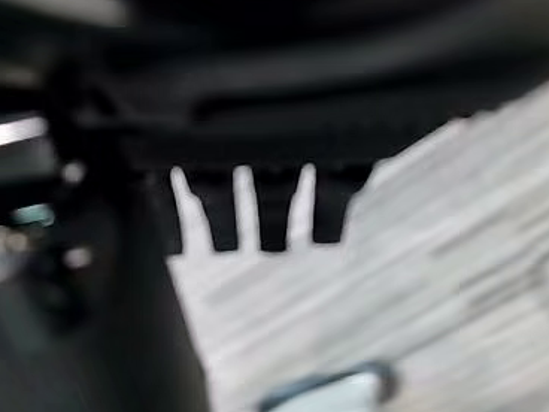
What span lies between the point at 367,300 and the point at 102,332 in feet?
1.846

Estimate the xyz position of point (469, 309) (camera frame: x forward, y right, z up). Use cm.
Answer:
(56.4, 24.5, -13.1)

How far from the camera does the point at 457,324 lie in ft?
1.853

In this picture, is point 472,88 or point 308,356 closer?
point 472,88

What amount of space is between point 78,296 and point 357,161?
0.045m

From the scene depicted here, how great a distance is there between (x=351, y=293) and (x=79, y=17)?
1.915ft

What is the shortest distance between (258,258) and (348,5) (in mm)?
600

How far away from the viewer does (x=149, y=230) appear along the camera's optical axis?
0.239 feet

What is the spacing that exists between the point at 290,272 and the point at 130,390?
0.562 m

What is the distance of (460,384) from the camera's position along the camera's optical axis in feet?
1.821

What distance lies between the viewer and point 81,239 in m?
0.061

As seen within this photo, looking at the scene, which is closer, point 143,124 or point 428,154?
point 143,124

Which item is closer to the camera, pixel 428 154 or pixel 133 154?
pixel 133 154

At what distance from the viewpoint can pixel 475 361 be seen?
0.554m

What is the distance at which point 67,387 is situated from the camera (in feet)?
0.205

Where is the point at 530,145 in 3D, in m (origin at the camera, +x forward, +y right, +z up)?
(0.573, 0.314, 0.073)

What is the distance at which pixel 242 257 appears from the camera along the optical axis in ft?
2.120

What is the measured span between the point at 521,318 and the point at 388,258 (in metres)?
0.174

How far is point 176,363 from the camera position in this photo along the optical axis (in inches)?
2.99

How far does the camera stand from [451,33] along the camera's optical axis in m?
0.049

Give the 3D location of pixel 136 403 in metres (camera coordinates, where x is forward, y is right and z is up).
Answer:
(0.069, -0.022, -0.032)
